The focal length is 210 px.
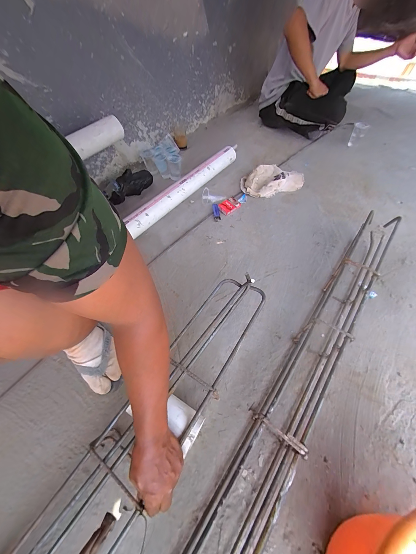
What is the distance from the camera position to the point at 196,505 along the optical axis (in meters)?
0.408

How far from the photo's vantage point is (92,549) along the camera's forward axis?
302mm

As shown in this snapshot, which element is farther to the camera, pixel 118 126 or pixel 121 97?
pixel 121 97

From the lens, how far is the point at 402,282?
67.7 cm

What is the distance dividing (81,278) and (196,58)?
161.8 centimetres

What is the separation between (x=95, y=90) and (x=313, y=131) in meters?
1.140

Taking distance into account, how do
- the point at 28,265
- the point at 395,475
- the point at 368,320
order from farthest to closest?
the point at 368,320, the point at 395,475, the point at 28,265

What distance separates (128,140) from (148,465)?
1.289 m

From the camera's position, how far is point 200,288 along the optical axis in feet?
2.285

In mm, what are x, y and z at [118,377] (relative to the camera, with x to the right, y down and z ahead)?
(-224, 252, 523)

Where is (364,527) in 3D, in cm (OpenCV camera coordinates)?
(26.8, 43.1, 35.9)

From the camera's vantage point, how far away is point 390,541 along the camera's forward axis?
0.762 feet

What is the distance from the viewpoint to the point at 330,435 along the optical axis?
0.457m

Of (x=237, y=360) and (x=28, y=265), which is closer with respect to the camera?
(x=28, y=265)

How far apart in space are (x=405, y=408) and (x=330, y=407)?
175 millimetres

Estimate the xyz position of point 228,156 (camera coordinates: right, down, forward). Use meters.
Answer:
(0.104, -0.628, 1.087)

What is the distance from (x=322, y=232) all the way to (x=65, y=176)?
0.863m

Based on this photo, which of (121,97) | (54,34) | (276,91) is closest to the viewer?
(54,34)

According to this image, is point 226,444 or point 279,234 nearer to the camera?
point 226,444

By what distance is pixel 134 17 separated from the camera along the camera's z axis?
911 mm

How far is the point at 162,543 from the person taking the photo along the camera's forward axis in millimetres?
384

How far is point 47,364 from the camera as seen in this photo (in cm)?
57.4

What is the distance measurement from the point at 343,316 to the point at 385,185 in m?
0.903
